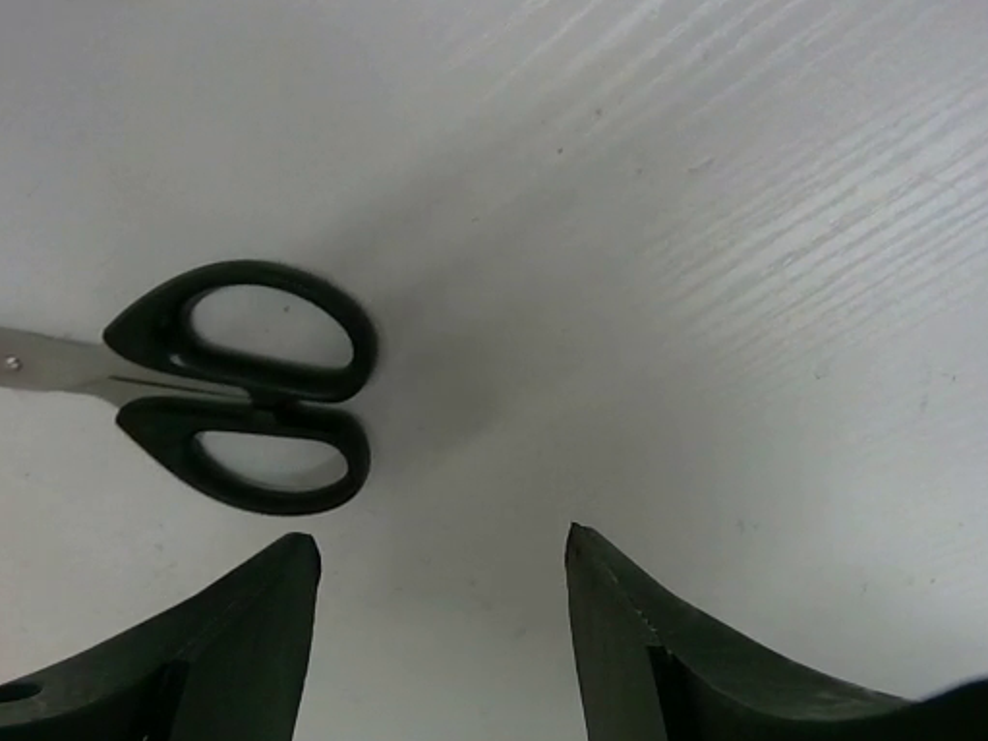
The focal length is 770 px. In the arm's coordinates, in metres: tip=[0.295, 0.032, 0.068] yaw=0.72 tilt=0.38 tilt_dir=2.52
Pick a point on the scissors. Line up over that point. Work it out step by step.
Scissors: pixel (178, 387)
Where the gripper would land: (464, 429)
Offset right in the picture ≈ -0.069 m
Offset up in the picture ≈ 0.014 m
Picture right, in the arm's axes = (cos(yaw), sin(yaw)) = (cos(0.72), sin(0.72)) = (0.752, 0.659)
Picture up, in the arm's axes = (-sin(yaw), cos(yaw)) = (-0.659, 0.752)
Move = offset right × picture right + offset up × picture up = -0.069 × (0.752, 0.659) + 0.014 × (-0.659, 0.752) = (-0.061, -0.035) m
New position = tip + move = (0.295, 0.032) + (-0.061, -0.035) = (0.234, -0.003) m
Length of the move = √((-0.061)² + (-0.035)²) = 0.070 m
Already lined up (within 0.02 m)? 0.070 ≥ 0.02, so no
